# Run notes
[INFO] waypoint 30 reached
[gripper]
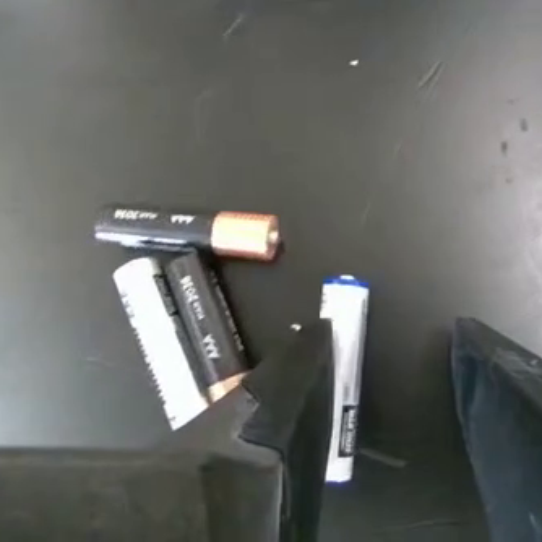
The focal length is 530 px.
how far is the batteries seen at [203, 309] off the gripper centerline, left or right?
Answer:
3.9 centimetres to the left
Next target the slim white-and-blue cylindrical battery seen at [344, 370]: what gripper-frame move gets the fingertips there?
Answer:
0.9 centimetres to the left, then 0.6 centimetres down, then 0.1 centimetres back
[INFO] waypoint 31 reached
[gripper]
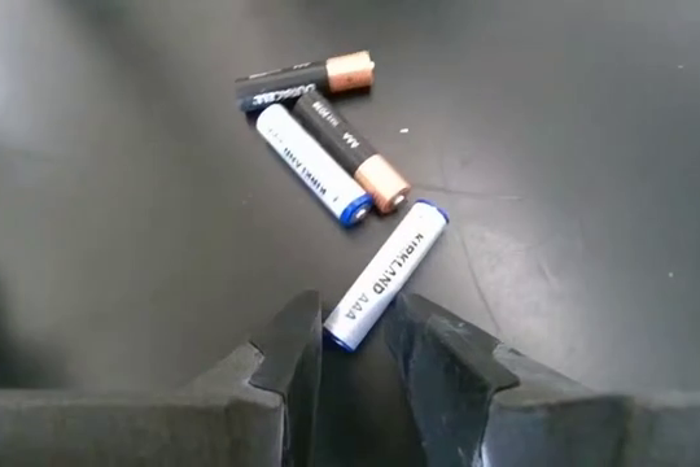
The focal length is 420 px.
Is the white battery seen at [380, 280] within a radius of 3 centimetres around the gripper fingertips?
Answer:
yes
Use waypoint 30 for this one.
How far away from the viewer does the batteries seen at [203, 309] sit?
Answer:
11.1 centimetres
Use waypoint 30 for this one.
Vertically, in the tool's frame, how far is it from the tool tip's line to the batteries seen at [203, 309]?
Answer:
0.6 centimetres up
